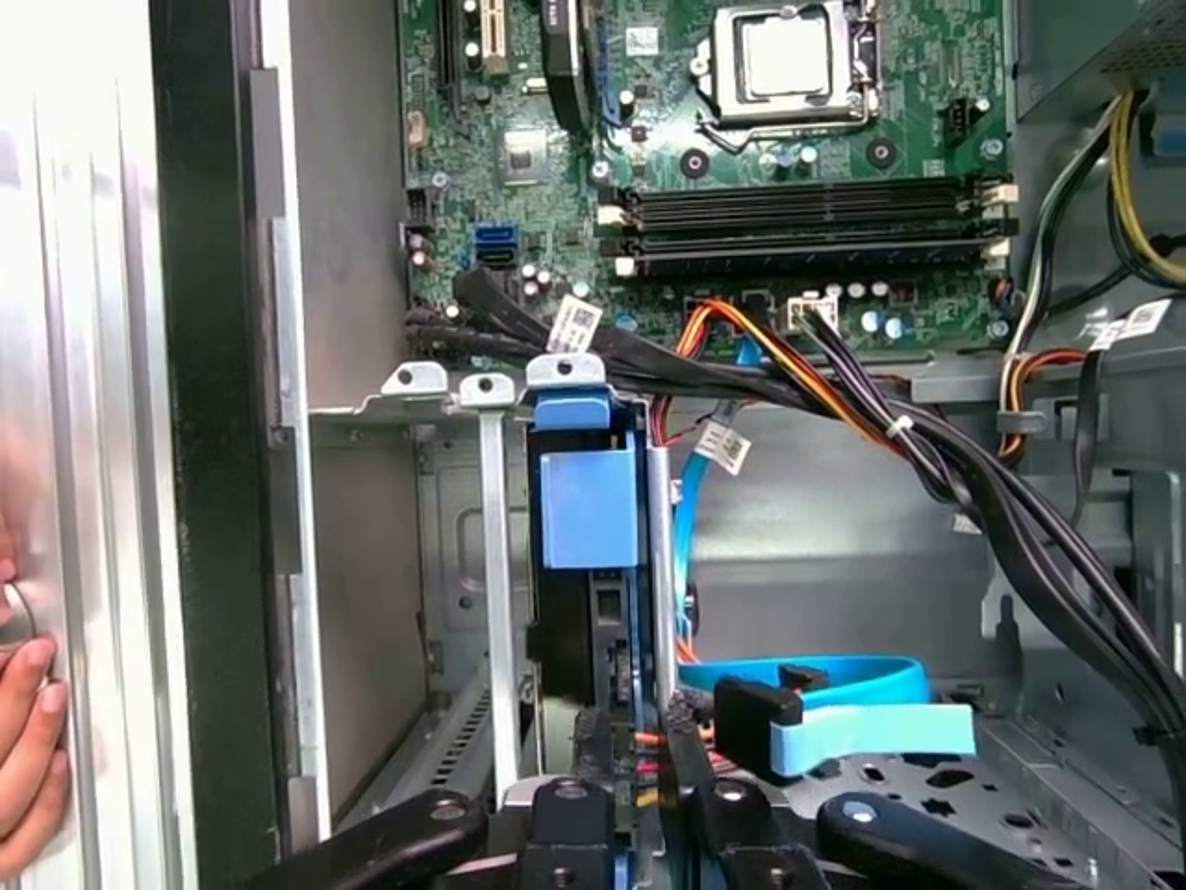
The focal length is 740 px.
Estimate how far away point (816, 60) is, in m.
0.29
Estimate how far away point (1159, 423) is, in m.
0.21
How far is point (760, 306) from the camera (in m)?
0.27
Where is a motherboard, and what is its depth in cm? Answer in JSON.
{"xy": [643, 158], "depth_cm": 29.8}
